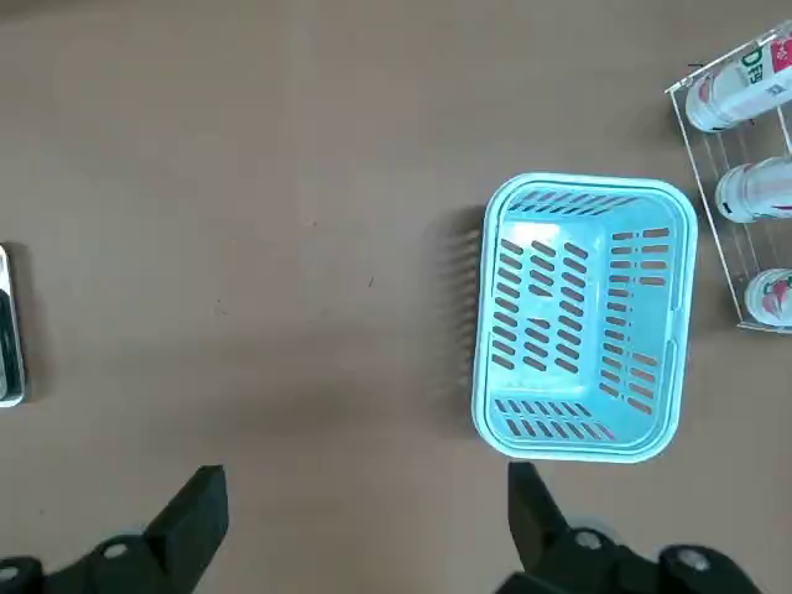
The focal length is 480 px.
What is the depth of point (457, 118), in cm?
58.7
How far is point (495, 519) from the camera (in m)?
0.624
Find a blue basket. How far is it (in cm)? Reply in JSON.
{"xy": [583, 321], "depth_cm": 60.3}
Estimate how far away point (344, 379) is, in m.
0.609
